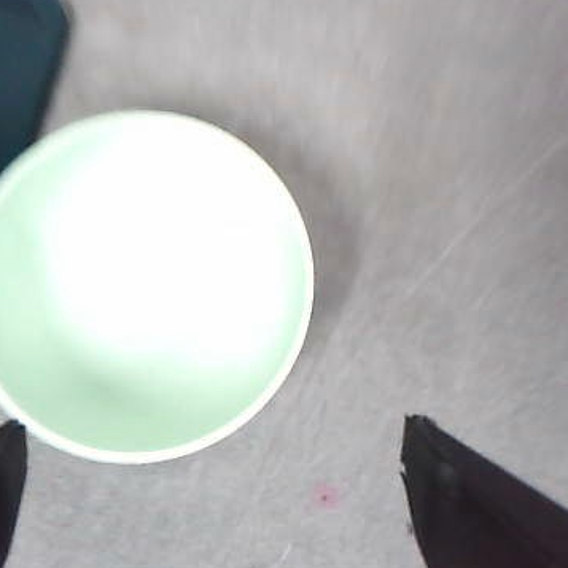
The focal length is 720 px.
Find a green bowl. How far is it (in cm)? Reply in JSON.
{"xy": [137, 260], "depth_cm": 33.2}
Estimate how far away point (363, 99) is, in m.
0.339
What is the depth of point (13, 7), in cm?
34.8
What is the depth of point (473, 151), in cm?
33.2
